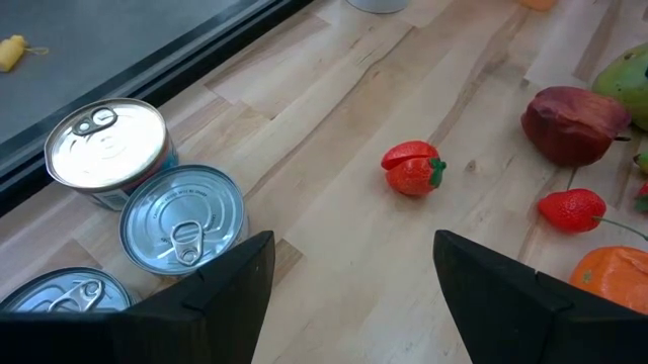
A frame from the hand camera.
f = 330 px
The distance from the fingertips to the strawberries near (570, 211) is 24 cm.
